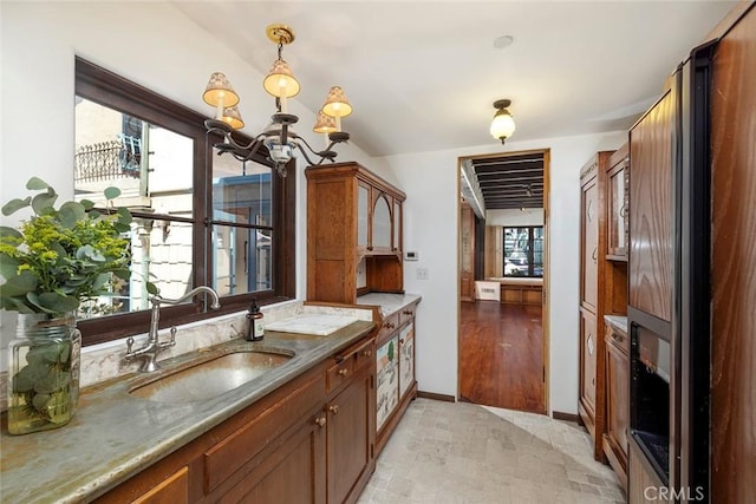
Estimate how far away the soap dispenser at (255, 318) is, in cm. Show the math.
Endpoints: (255, 300), (255, 341)
Real span: about 20.9 cm
Span in pixels = 341 - 300 = 41 px
Focal length: about 320 px
Depth = focal length * real span / span in pixels = 320 * 20.9 / 41 = 163.1 cm
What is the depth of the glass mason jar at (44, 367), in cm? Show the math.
Endpoints: (40, 313), (37, 431)
Real span: about 28.8 cm
Span in pixels = sqrt((40 - 37)^2 + (431 - 313)^2) = 118 px
Depth = focal length * real span / span in pixels = 320 * 28.8 / 118 = 78.1 cm
